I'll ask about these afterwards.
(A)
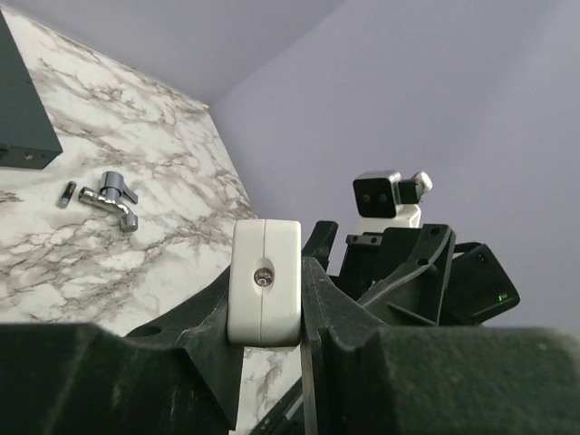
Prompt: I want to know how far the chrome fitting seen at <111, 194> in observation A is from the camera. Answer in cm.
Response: 48.2 cm

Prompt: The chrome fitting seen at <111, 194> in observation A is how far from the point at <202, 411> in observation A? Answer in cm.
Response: 47.7 cm

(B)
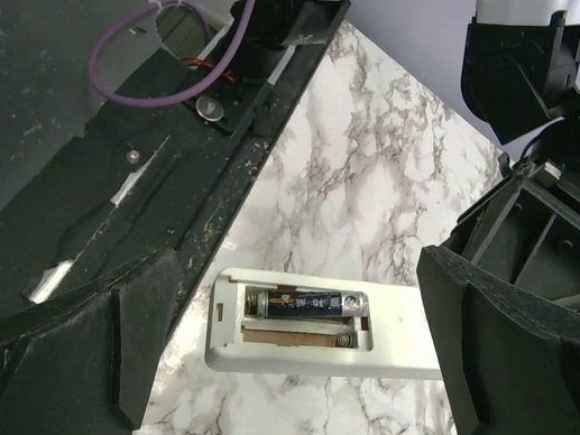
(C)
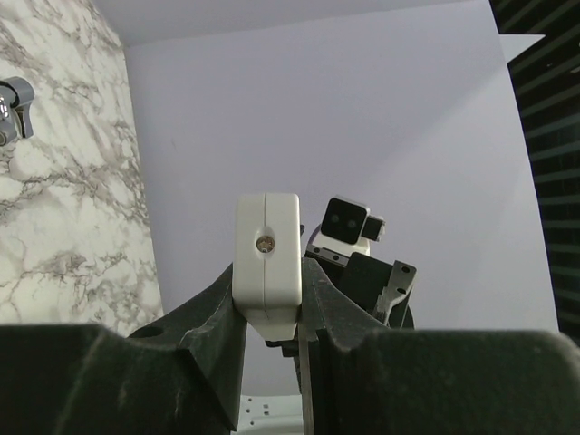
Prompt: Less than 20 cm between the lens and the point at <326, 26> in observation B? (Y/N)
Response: N

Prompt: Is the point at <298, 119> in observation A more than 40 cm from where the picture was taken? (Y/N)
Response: Y

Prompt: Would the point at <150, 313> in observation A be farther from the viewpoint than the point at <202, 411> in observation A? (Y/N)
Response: Y

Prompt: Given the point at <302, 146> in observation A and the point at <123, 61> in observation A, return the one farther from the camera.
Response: the point at <302, 146> in observation A

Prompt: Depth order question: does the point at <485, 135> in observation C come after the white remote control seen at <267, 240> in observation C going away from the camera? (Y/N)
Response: Y

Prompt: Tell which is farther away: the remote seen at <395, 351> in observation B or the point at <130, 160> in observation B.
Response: the point at <130, 160> in observation B

